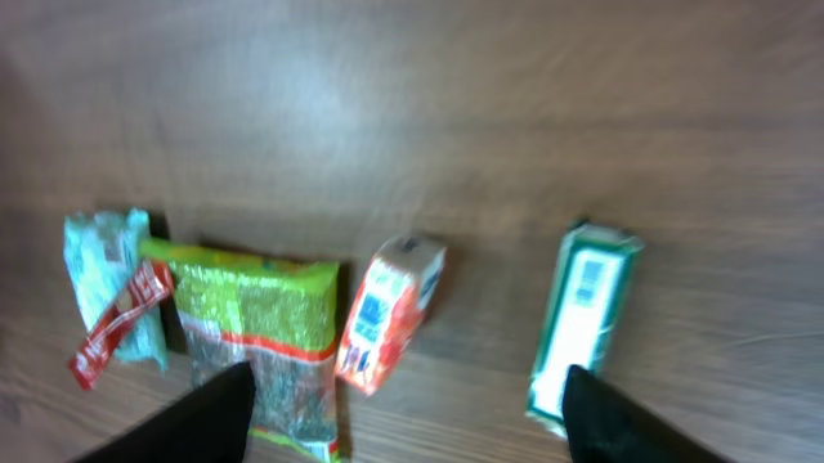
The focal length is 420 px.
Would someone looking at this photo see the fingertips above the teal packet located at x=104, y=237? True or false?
false
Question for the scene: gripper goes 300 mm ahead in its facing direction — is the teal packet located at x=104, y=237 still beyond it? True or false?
false
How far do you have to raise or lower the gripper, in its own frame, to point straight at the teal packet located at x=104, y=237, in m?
0.061 m down
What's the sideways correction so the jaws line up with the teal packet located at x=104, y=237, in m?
0.226 m to the left
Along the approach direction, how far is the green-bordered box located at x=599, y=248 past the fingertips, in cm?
8.2 cm
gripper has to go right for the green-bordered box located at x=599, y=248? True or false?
true
